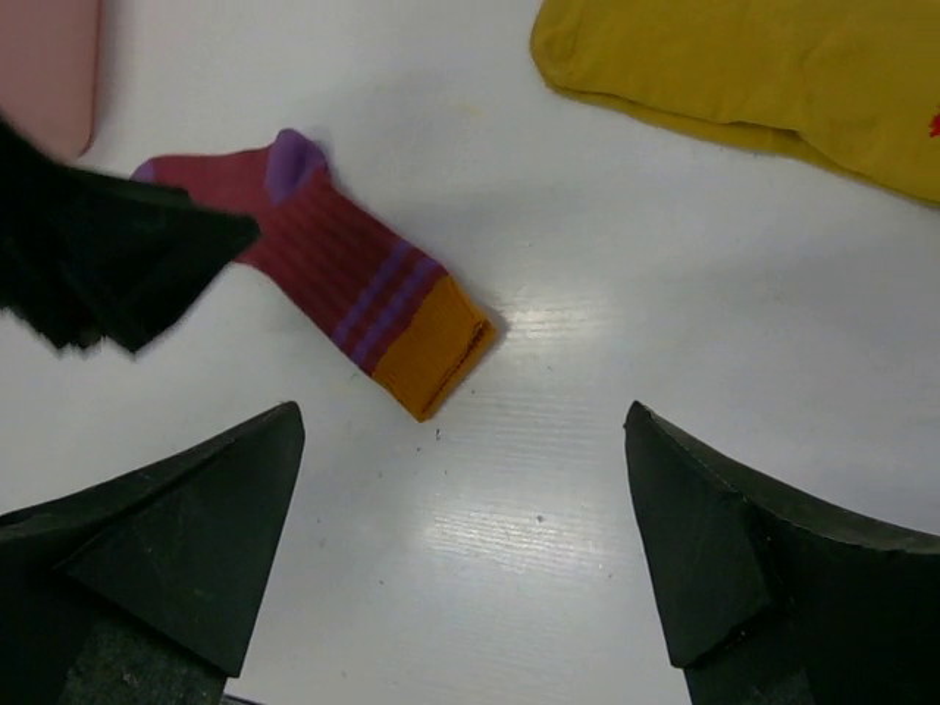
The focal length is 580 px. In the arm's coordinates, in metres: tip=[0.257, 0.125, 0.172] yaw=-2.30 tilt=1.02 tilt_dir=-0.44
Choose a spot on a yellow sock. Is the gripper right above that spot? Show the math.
Yellow sock: at (827, 84)
Spot straight below the gripper: (610, 409)
Gap right in the image ≈ 0.102 m
Gap up in the image ≈ 0.145 m
Image right, in the arm's axes = (cos(yaw), sin(yaw)) = (cos(-2.30), sin(-2.30)) = (-0.666, -0.746)
Image up, in the arm's axes = (-sin(yaw), cos(yaw)) = (0.746, -0.666)
Move = gap right × image right + gap up × image up = 0.102 × (-0.666, -0.746) + 0.145 × (0.746, -0.666) = (0.040, -0.173) m
Goal = tip + move = (0.257, 0.125) + (0.040, -0.173) = (0.297, -0.048) m
Length of the move = √(0.040² + (-0.173)²) = 0.178 m
Lined up (within 0.02 m)? 0.178 ≥ 0.02, so no
